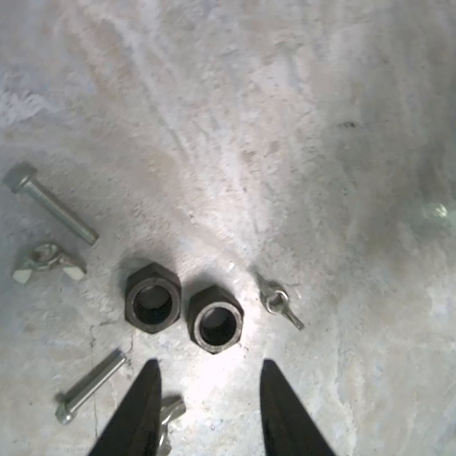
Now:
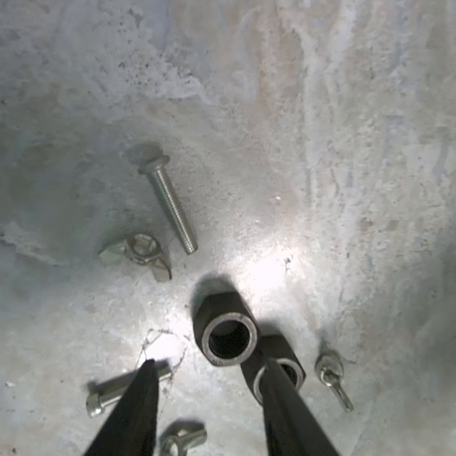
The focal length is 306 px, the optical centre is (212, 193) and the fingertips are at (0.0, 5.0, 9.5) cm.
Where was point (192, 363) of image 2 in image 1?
[144, 343]
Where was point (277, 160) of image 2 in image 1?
[139, 133]
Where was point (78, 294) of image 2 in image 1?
[12, 320]
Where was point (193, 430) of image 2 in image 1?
[170, 403]
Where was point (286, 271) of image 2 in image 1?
[193, 226]
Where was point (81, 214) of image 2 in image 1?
out of view
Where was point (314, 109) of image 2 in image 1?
[153, 77]
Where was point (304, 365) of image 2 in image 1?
[245, 304]
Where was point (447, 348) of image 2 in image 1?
[384, 236]
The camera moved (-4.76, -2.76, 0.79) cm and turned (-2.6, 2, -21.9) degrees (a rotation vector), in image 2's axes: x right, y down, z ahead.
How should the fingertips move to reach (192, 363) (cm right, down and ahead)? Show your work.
In image 1: (144, 343)
Lens distortion: small
With the camera's turn undone = (144, 343) rotated by (2.6, -2, 21.9) degrees = (86, 290)
Shift in x = 86 - 192 = -106 px
Pixels from centre = 86 - 212 = -126 px
Depth = (focal length * move right - pixels from centre * move ahead) / shift = (306 * (-4.76) - (-126) * 0.79) / (-106) = (-1456.56 - (-99.54)) / (-106) = -1357.02 / (-106) = 12.8 cm
Right of the camera ~ -0.8 cm
Down from the camera ~ 6.7 cm
From the fingertips = (right, down, depth) - fingertips = (-0.8, 6.7, 12.8) - (0.0, 5.0, 9.5) = (-0.8, 1.7, 3.3) cm
If I closed now, would that point be between the fingertips? no
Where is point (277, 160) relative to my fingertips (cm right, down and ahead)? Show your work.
In image 1: (139, 133)
Lens distortion: small
With the camera's turn undone = (139, 133) rotated by (2.6, -2, 21.9) degrees = (158, 93)
Shift in x = 158 - 277 = -119 px
Pixels from centre = 158 - 212 = -54 px
Depth = (focal length * move right - pixels from centre * move ahead) / shift = (306 * (-4.76) - (-54) * 0.79) / (-119) = (-1456.56 - (-42.66)) / (-119) = -1413.9 / (-119) = 11.9 cm
Right of the camera = (x - centre x) * depth / focal length = (277 - 212) * 11.9 / 306 = 2.5 cm
Down from the camera = (y - centre y) * depth / focal length = (160 - 193) * 11.9 / 306 = -1.3 cm
From the fingertips = (right, down, depth) - fingertips = (2.5, -1.3, 11.9) - (0.0, 5.0, 9.5) = (2.5, -6.3, 2.4) cm
If I closed now, would that point be between the fingertips? no
